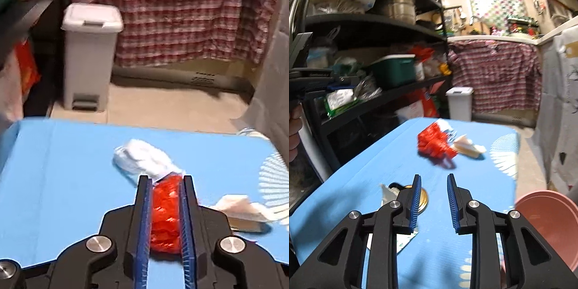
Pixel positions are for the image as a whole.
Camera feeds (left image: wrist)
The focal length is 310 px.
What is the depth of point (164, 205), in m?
0.331
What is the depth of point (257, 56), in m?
1.235
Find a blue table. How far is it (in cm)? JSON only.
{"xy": [66, 182], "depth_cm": 40.2}
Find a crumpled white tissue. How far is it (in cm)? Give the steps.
Position in the image: (144, 157)
Opposite edges: (131, 179), (160, 150)
Size in the image = sqrt((160 - 131)^2 + (179 - 150)^2) = 41 px
Physical size ≈ 6.1 cm
Depth = focal length * physical size / size in the image = 310 * 6.1 / 41 = 46.1 cm
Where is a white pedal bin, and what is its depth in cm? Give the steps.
Position in the image: (90, 54)
Opposite edges: (64, 55), (113, 60)
Size in the image = sqrt((113 - 64)^2 + (60 - 55)^2) = 49 px
Physical size ≈ 16.4 cm
Depth = focal length * physical size / size in the image = 310 * 16.4 / 49 = 103.8 cm
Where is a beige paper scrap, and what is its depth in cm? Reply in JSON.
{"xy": [239, 207], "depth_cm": 37.2}
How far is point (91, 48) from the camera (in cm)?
96.9
